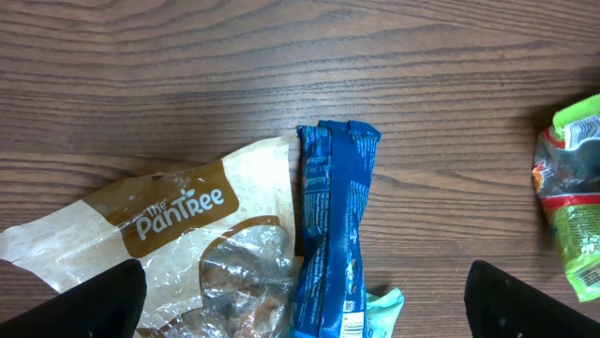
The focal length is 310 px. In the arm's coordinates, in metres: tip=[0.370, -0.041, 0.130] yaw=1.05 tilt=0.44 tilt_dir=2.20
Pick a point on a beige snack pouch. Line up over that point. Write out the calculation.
Beige snack pouch: at (199, 221)
Where the gripper would land: (268, 212)
Error right in the picture ≈ -0.043 m
Error up in the picture ≈ -0.003 m
Picture right, in the arm's axes = (cos(yaw), sin(yaw)) = (cos(1.05), sin(1.05)) = (0.498, 0.867)
Picture up, in the arm's axes = (-sin(yaw), cos(yaw)) = (-0.867, 0.498)
Move = error right * picture right + error up * picture up = -0.043 * (0.498, 0.867) + (-0.003) * (-0.867, 0.498) = (-0.019, -0.039) m
Target = tip + move = (0.370, -0.041) + (-0.019, -0.039) = (0.351, -0.080) m
Length of the move = sqrt((-0.019)^2 + (-0.039)^2) = 0.043 m
Lined up before the move (within 0.02 m)? 0.043 >= 0.02, so no
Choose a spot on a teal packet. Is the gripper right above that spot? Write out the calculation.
Teal packet: at (384, 306)
Where the gripper would land: (268, 212)
Error right in the picture ≈ 0.091 m
Error up in the picture ≈ -0.079 m
Picture right, in the arm's axes = (cos(yaw), sin(yaw)) = (cos(1.05), sin(1.05)) = (0.498, 0.867)
Picture up, in the arm's axes = (-sin(yaw), cos(yaw)) = (-0.867, 0.498)
Move = error right * picture right + error up * picture up = 0.091 * (0.498, 0.867) + (-0.079) * (-0.867, 0.498) = (0.114, 0.040) m
Target = tip + move = (0.370, -0.041) + (0.114, 0.040) = (0.484, -0.001) m
Length of the move = sqrt(0.114^2 + 0.040^2) = 0.121 m
Lined up (within 0.02 m)? 0.121 >= 0.02, so no
